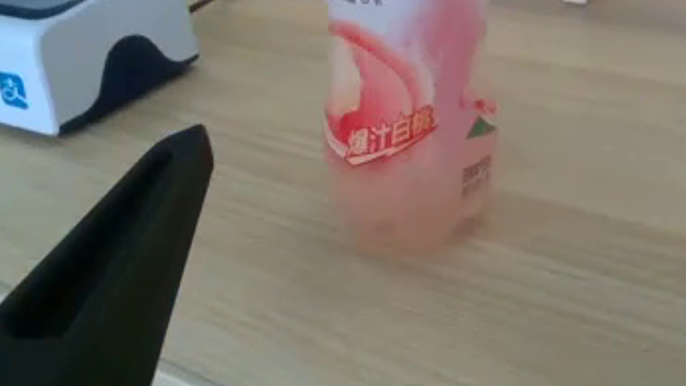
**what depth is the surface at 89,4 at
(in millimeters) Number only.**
343

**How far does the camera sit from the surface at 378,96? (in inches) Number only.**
8.3

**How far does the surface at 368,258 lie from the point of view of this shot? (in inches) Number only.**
9.9

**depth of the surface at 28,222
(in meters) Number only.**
0.295

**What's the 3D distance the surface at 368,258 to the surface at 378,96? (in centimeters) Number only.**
6.9

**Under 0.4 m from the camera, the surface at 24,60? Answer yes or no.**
yes

